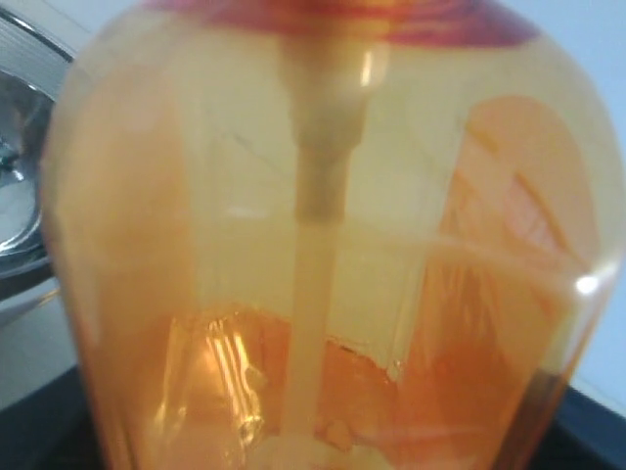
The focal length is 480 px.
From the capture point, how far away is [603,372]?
1.571 ft

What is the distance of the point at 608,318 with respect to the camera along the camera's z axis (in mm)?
454

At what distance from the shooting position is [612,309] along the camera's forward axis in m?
0.449

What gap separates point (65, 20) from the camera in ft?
1.380

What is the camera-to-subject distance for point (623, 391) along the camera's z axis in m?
0.482
